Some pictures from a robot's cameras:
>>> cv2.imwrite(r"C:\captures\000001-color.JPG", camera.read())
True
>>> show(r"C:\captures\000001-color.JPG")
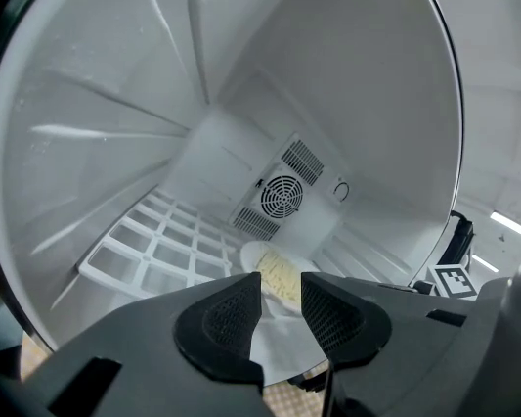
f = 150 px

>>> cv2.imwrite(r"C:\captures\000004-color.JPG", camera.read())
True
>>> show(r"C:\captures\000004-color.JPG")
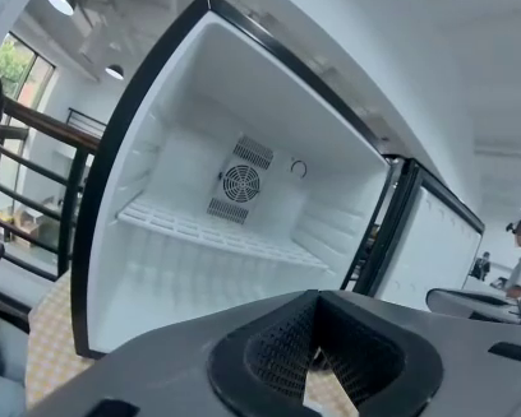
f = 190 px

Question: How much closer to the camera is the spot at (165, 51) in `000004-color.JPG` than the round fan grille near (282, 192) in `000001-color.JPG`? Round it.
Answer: 10 cm

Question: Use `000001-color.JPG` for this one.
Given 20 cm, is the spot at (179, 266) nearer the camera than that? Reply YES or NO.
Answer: YES

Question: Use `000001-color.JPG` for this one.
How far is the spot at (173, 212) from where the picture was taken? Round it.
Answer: 17 cm

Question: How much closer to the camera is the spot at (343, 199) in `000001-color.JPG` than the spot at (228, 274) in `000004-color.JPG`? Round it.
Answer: 17 cm

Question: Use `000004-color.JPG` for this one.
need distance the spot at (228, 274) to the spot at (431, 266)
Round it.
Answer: 49 cm

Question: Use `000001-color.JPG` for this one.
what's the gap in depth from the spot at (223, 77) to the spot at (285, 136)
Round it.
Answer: 10 cm

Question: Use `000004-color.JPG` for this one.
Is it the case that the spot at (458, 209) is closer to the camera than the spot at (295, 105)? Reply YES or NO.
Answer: NO

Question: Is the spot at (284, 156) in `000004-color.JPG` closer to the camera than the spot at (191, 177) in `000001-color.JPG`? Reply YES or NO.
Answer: NO

